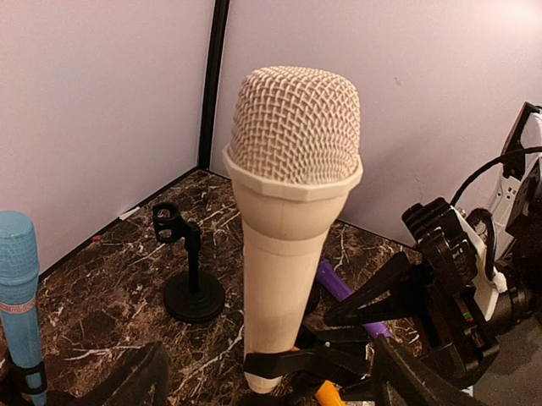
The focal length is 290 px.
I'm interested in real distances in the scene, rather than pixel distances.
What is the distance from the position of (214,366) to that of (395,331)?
1.121 ft

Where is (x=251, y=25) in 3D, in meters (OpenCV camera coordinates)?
(-0.032, -0.488, 0.694)

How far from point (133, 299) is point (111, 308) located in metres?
0.044

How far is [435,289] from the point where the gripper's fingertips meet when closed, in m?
0.134

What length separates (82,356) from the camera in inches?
13.66

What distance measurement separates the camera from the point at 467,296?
0.151 meters

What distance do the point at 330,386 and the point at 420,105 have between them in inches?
25.19

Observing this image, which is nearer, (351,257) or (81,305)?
(81,305)

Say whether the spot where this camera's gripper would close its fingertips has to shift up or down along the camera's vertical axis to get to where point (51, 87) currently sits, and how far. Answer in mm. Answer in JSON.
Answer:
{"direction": "up", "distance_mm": 250}

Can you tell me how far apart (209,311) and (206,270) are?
0.360ft

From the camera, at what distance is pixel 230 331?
451 millimetres

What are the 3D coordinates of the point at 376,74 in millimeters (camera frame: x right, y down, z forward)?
(277, -320, 630)

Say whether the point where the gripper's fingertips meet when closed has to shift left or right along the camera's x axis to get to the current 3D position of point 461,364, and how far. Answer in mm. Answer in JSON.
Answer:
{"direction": "right", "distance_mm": 111}

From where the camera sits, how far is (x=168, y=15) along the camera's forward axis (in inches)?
21.55

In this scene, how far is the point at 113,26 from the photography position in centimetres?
43.3

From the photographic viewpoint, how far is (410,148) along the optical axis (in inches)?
26.65

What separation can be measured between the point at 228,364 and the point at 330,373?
292mm

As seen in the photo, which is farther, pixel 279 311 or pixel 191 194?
pixel 191 194

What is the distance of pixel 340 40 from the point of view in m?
0.626

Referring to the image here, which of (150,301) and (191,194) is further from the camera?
(191,194)

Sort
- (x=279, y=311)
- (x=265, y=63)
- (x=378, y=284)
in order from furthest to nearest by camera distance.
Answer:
(x=265, y=63) > (x=378, y=284) > (x=279, y=311)

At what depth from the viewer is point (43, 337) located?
347 mm

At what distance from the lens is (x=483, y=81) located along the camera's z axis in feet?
1.695

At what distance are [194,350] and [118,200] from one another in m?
0.413

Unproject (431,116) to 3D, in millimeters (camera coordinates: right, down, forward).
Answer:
(416, -218, 616)

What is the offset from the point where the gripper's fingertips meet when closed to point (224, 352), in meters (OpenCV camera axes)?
(-0.064, 0.180, 0.323)

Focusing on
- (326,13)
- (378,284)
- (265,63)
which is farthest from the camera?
(265,63)
